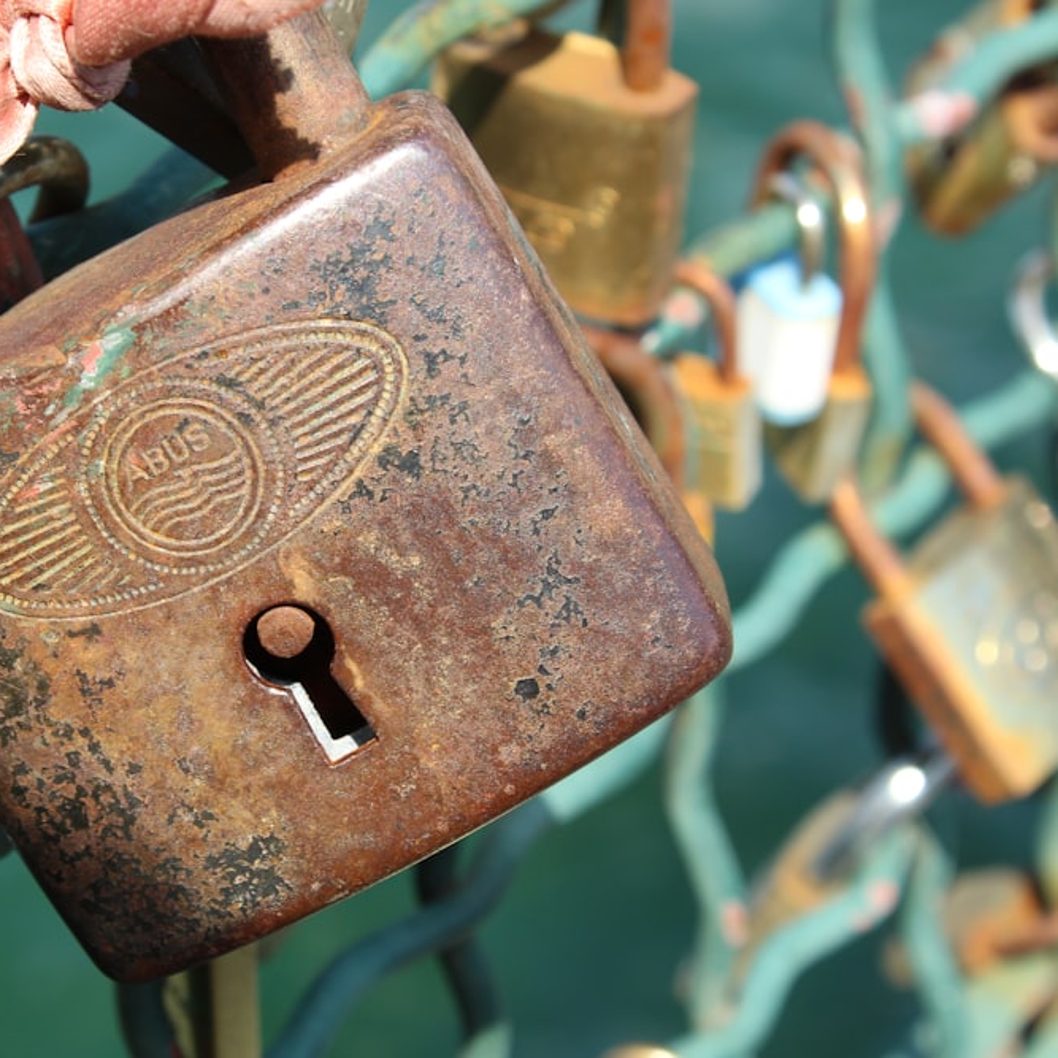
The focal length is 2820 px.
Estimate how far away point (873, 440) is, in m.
0.436
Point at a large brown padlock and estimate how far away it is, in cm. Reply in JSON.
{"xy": [268, 530], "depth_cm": 26.0}
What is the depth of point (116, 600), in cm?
26.1
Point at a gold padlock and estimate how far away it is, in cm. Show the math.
Position in the image: (855, 276)
Edge pixels: (827, 127), (827, 498)
Size in pixels = 498 - 127 = 371 px
Physical size ~ 5.5 cm
Distance from the camera = focal length * physical size / size in pixels = 2820 * 5.5 / 371 = 41.8 cm
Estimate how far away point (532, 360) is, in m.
0.257
